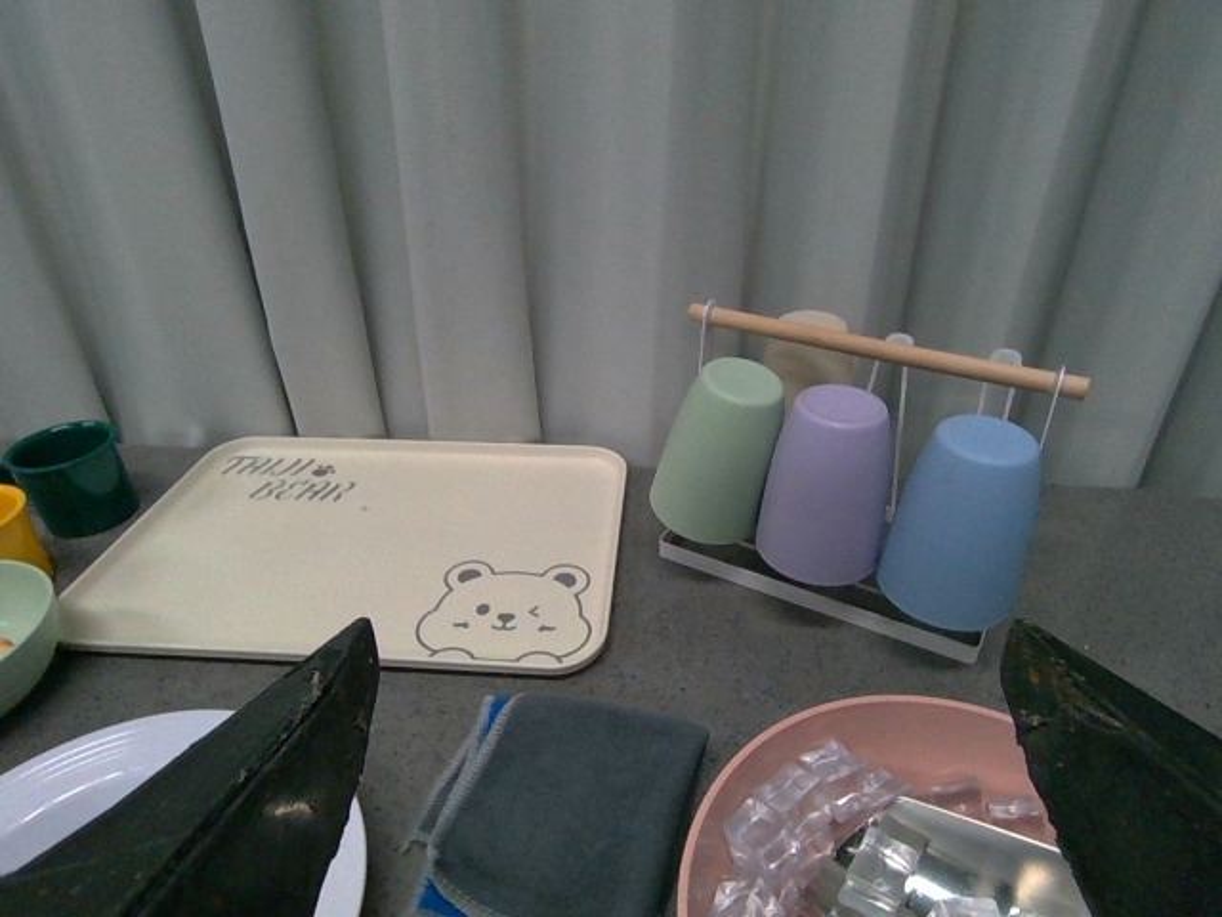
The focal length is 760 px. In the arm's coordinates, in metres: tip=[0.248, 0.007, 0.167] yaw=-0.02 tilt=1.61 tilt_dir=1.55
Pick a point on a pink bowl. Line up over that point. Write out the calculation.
Pink bowl: pixel (927, 740)
Where the gripper would land: below the image
Error right in the image ≈ 0.121 m
Error up in the image ≈ 0.155 m
Image right, in the arm's axes = (cos(yaw), sin(yaw)) = (cos(-0.02), sin(-0.02)) = (1.000, -0.020)
Image up, in the arm's axes = (-sin(yaw), cos(yaw)) = (0.020, 1.000)
Move = error right × image right + error up × image up = 0.121 × (1.000, -0.020) + 0.155 × (0.020, 1.000) = (0.124, 0.153) m
Target = tip + move = (0.248, 0.007) + (0.124, 0.153) = (0.372, 0.160) m
Length of the move = √(0.124² + 0.153²) = 0.197 m
Lined up to begin with (within 0.02 m)? 0.197 ≥ 0.02, so no
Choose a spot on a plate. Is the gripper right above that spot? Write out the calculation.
Plate: pixel (73, 782)
Where the gripper would land: below the image
Error right in the image ≈ -0.299 m
Error up in the image ≈ 0.193 m
Image right, in the arm's axes = (cos(yaw), sin(yaw)) = (cos(-0.02), sin(-0.02)) = (1.000, -0.020)
Image up, in the arm's axes = (-sin(yaw), cos(yaw)) = (0.020, 1.000)
Move = error right × image right + error up × image up = -0.299 × (1.000, -0.020) + 0.193 × (0.020, 1.000) = (-0.295, 0.199) m
Target = tip + move = (0.248, 0.007) + (-0.295, 0.199) = (-0.047, 0.206) m
Length of the move = √((-0.295)² + 0.199²) = 0.356 m
Lined up (within 0.02 m)? 0.356 ≥ 0.02, so no
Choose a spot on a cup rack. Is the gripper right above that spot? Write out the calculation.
Cup rack: pixel (860, 602)
Where the gripper would land: below the image
Error right in the image ≈ 0.145 m
Error up in the image ≈ 0.320 m
Image right, in the arm's axes = (cos(yaw), sin(yaw)) = (cos(-0.02), sin(-0.02)) = (1.000, -0.020)
Image up, in the arm's axes = (-sin(yaw), cos(yaw)) = (0.020, 1.000)
Move = error right × image right + error up × image up = 0.145 × (1.000, -0.020) + 0.320 × (0.020, 1.000) = (0.151, 0.317) m
Target = tip + move = (0.248, 0.007) + (0.151, 0.317) = (0.399, 0.324) m
Length of the move = √(0.151² + 0.317²) = 0.351 m
Lined up (within 0.02 m)? 0.351 ≥ 0.02, so no
